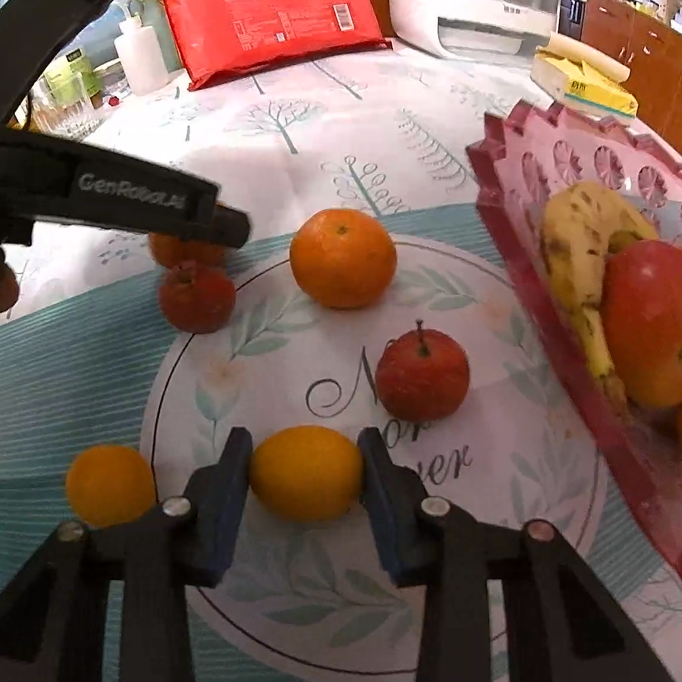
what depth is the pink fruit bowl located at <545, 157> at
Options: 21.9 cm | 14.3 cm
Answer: 14.3 cm
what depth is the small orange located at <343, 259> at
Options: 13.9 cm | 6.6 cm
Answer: 13.9 cm
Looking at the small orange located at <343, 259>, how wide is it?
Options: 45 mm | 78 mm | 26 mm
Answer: 45 mm
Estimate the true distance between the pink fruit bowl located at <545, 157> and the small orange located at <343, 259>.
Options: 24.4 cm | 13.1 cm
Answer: 13.1 cm
